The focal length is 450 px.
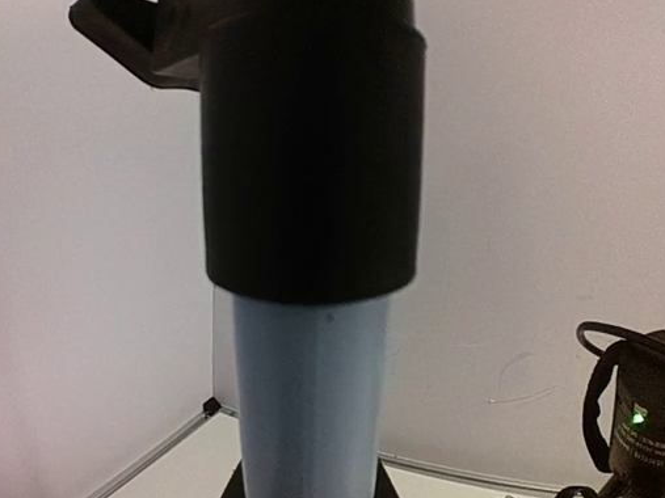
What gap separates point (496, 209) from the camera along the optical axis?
528 mm

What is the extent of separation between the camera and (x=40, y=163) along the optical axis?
14.00 inches

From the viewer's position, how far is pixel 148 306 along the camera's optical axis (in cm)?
54.0

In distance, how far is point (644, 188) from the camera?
18.13 inches

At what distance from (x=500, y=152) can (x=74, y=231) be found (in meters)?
0.494

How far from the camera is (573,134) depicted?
479 mm

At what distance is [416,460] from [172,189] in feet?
1.726

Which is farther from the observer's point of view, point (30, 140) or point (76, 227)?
point (76, 227)

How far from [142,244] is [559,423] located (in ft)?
1.992

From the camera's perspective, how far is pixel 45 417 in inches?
15.19

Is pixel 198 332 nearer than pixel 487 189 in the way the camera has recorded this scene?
No

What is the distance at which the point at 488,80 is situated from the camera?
50.0cm

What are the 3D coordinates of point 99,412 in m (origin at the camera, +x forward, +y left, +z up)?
(0.465, 0.279, -0.199)

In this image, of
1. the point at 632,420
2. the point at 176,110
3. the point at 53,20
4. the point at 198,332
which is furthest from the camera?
the point at 198,332

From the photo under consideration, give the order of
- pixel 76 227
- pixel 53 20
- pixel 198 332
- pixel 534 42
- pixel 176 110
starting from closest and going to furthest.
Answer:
1. pixel 53 20
2. pixel 76 227
3. pixel 534 42
4. pixel 176 110
5. pixel 198 332

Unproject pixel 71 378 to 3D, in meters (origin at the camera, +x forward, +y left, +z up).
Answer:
(0.422, 0.286, -0.145)

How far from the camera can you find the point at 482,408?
1.891 feet

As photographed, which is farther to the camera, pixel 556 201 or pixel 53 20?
pixel 556 201

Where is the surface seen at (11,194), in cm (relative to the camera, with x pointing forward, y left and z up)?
(33.1, 29.0, 4.9)

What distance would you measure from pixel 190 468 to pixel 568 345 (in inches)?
20.86

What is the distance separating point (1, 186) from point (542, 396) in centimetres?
67.4

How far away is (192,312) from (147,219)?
6.90 inches

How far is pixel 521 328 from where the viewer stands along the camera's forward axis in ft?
1.779
